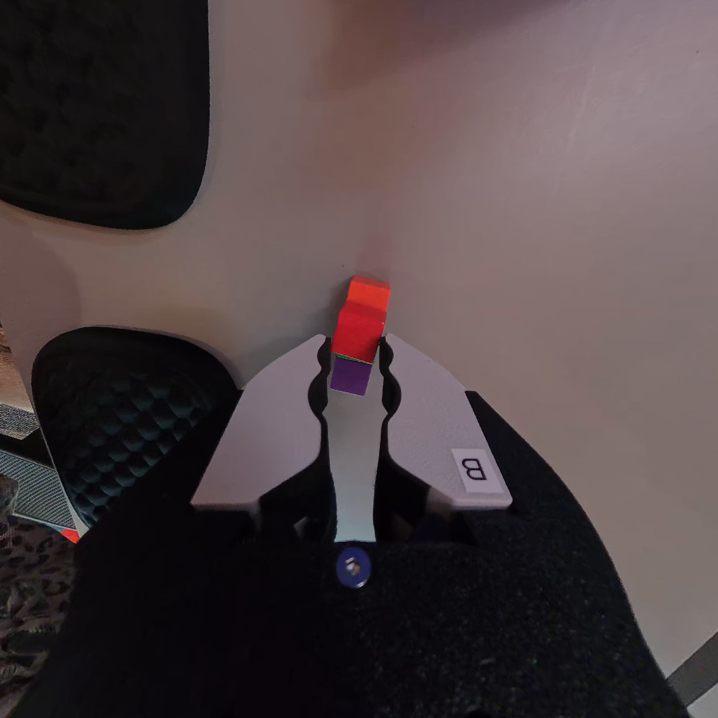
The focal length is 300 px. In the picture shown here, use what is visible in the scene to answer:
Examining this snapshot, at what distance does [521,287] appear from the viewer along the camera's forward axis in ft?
0.522

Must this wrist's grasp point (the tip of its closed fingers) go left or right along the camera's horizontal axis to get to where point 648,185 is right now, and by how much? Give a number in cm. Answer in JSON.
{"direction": "right", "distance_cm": 13.4}

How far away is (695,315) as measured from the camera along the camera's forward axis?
158 millimetres

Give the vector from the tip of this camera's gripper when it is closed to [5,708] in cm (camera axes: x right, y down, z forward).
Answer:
(-17.0, 17.9, 0.2)

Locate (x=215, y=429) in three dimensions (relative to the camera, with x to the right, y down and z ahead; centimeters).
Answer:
(-3.8, 1.9, 8.0)

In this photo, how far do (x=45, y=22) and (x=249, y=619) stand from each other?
0.207 meters

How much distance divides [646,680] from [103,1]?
0.234 meters

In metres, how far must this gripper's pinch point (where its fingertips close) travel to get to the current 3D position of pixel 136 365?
0.129

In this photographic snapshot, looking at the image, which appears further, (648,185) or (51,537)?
(51,537)

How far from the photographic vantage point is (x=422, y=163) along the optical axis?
140 mm

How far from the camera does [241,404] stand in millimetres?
89

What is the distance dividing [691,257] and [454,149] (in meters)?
0.128

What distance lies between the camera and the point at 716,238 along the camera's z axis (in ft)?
0.472

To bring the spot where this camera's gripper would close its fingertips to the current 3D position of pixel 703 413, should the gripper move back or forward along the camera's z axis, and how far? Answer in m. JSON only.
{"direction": "forward", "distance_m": 0.036}

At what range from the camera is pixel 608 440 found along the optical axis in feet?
0.632

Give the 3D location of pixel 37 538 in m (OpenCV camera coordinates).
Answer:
(-0.224, 0.125, 0.210)

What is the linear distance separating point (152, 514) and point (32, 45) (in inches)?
7.24

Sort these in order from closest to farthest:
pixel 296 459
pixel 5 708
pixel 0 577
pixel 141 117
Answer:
pixel 296 459 → pixel 141 117 → pixel 5 708 → pixel 0 577

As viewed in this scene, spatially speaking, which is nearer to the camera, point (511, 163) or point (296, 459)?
point (296, 459)

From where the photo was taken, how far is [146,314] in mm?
178

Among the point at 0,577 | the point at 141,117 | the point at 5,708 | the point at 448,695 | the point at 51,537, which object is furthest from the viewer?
the point at 51,537

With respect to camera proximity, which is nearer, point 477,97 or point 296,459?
point 296,459

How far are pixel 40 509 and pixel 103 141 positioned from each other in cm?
40.2

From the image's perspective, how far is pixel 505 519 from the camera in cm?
6.1

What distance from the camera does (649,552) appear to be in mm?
230

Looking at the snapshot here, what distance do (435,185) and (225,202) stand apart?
103 mm

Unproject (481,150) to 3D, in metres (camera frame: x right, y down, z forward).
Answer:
(0.055, -0.094, 0.136)
